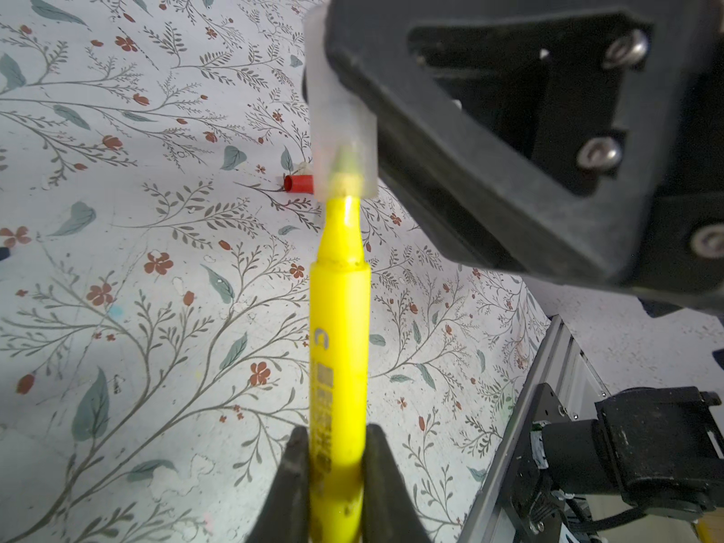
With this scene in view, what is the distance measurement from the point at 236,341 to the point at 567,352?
1.867 feet

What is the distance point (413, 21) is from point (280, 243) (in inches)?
8.65

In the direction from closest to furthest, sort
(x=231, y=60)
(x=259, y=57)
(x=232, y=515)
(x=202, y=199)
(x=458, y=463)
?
1. (x=232, y=515)
2. (x=202, y=199)
3. (x=458, y=463)
4. (x=231, y=60)
5. (x=259, y=57)

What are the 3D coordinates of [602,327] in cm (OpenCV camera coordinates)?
(42.3, 9.3, 57.6)

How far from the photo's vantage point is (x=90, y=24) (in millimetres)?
234

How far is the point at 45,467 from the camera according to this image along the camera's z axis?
12.7 centimetres

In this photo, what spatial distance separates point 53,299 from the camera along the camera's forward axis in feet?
0.495

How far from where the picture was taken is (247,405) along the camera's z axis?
0.192 meters

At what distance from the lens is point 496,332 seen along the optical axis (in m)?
0.436

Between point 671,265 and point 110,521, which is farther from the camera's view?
point 110,521

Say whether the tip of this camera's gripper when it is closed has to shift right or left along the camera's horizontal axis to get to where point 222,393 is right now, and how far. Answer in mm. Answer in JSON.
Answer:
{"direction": "left", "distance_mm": 80}

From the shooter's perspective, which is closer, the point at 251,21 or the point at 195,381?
the point at 195,381

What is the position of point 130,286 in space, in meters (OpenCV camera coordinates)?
(-0.142, 0.009, 0.176)

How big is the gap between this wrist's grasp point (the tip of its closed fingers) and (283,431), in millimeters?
124

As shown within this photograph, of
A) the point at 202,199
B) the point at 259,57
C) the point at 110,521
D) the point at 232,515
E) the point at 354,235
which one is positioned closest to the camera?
the point at 354,235

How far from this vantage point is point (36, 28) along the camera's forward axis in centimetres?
20.4

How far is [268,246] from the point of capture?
253mm

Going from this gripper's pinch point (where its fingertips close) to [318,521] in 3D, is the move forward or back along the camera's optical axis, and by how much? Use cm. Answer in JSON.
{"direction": "back", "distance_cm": 3.5}

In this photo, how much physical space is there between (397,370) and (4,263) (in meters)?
0.275

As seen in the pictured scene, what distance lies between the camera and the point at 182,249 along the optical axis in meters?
0.206

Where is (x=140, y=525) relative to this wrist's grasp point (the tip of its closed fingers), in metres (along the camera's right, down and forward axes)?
(-0.098, 0.064, 0.045)

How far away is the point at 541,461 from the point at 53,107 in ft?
1.693

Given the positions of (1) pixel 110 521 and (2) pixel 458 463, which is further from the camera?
(2) pixel 458 463

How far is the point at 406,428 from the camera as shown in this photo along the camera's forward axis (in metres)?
0.266

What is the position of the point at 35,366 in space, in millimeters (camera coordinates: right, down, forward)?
(-159, 44, 137)

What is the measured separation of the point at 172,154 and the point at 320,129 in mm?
226

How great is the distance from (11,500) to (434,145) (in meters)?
0.205
